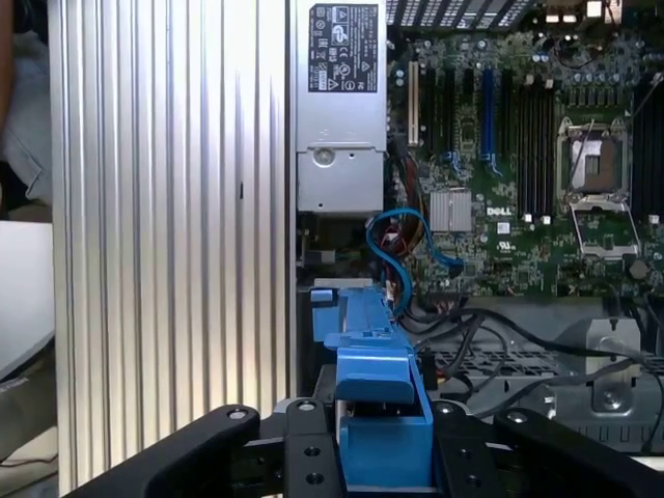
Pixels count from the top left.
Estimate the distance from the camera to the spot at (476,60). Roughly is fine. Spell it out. Four hundred thirty-two millimetres.
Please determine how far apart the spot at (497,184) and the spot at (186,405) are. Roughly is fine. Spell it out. Four hundred twenty-five millimetres.
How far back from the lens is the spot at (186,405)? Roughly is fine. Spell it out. Four hundred sixty-six millimetres.
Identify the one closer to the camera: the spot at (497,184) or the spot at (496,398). The spot at (496,398).
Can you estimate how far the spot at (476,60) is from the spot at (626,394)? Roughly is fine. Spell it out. Three hundred fifty-seven millimetres.
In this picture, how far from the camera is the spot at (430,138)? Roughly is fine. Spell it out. Four hundred thirty-one millimetres.
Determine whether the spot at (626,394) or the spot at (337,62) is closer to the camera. The spot at (337,62).
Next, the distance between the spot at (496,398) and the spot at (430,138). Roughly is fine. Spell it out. Two hundred sixty-four millimetres.
